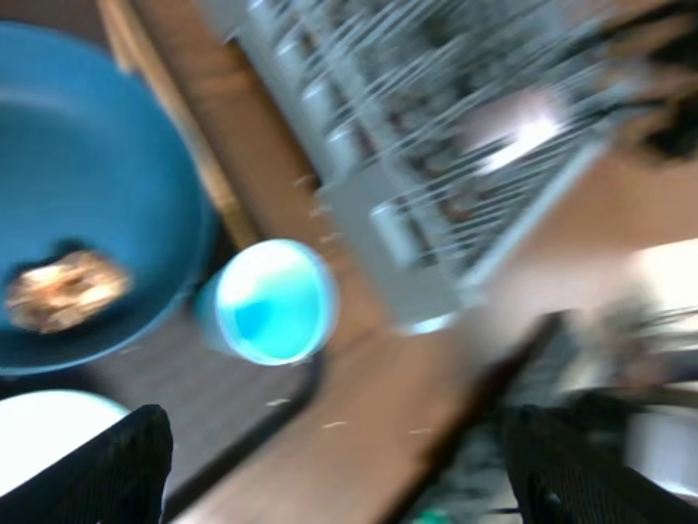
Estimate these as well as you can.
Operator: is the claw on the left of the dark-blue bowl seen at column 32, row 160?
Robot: no
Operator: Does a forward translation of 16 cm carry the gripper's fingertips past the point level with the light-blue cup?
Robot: no
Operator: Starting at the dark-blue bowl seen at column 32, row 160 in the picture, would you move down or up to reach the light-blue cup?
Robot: down
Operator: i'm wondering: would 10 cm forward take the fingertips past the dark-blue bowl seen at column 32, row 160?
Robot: no
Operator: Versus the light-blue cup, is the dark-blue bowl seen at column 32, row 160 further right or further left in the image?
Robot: left
